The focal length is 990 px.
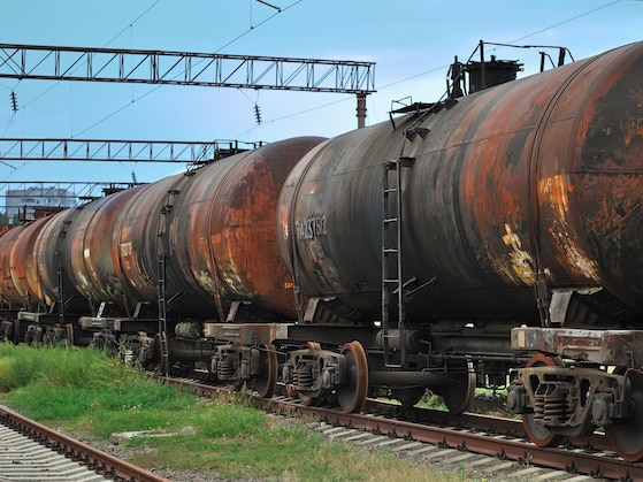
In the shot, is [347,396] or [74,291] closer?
[347,396]

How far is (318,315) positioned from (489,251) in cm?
450

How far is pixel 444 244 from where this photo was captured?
1043 cm

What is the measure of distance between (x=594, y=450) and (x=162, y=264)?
9.98 meters

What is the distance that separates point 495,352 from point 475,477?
1.93m

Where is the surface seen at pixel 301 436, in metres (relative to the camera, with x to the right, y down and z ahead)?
(-0.23, 2.29, 11.56)

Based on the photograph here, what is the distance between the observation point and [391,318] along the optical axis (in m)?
12.5

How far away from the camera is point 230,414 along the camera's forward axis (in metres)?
12.8

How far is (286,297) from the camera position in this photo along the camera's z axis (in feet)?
49.9

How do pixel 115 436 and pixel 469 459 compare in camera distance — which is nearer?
pixel 469 459

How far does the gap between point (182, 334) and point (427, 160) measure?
28.6 ft

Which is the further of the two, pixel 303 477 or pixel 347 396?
pixel 347 396

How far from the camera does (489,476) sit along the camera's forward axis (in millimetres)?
9138

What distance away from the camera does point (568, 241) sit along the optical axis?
8457mm

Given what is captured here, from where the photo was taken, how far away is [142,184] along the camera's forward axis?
23945 mm

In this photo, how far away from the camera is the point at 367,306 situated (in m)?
12.9

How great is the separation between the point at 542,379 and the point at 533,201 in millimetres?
1614

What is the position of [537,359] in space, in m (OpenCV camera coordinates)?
(2.02, 1.11, 9.21)

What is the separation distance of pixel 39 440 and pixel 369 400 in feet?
16.1

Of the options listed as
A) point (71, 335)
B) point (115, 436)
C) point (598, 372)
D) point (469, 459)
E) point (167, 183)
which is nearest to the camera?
point (598, 372)

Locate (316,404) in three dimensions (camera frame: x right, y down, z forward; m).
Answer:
(-0.07, 2.32, 13.99)

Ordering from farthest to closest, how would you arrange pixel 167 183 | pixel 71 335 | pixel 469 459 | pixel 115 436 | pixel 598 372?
pixel 71 335
pixel 167 183
pixel 115 436
pixel 469 459
pixel 598 372

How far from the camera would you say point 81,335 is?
25417 mm
